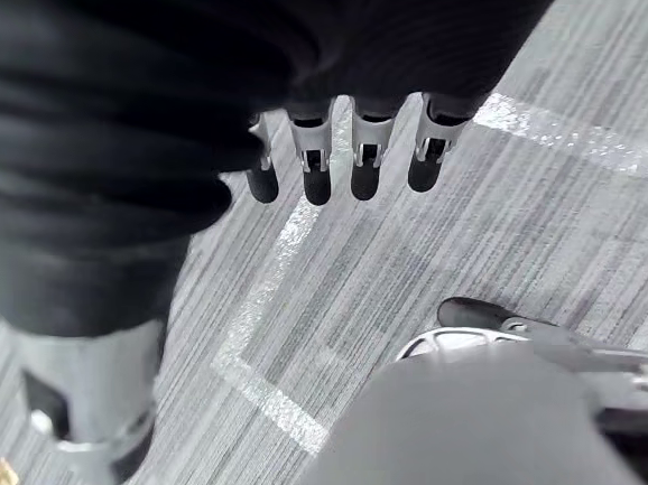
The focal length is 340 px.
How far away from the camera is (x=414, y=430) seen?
134 millimetres

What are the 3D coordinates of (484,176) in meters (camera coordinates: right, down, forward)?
(0.251, -0.103, 0.544)

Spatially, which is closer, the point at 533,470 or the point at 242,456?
the point at 533,470

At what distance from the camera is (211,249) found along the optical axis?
0.658m

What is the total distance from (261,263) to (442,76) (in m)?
0.567

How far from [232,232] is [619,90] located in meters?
0.659

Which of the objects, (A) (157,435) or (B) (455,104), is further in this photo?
(A) (157,435)

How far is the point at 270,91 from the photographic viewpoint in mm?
64

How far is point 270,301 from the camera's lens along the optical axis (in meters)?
0.610

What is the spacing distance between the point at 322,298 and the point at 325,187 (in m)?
0.420

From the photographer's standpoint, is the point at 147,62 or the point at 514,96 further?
the point at 514,96

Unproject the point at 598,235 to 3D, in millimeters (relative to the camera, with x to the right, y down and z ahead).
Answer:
(394, -9, 503)

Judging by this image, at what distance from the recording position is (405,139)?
0.580 m

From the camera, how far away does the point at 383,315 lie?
0.556 m

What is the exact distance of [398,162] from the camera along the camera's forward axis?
58.1cm

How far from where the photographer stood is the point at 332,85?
8.1 centimetres

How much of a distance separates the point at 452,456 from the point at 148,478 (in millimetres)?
738

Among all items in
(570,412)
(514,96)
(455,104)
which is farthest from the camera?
(514,96)

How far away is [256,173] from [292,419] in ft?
1.701

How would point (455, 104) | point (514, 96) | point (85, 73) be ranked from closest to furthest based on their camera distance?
point (85, 73)
point (455, 104)
point (514, 96)

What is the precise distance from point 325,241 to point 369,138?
0.447 m

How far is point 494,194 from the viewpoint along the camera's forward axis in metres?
0.538

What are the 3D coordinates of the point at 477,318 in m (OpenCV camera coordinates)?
(0.212, 0.106, 0.478)
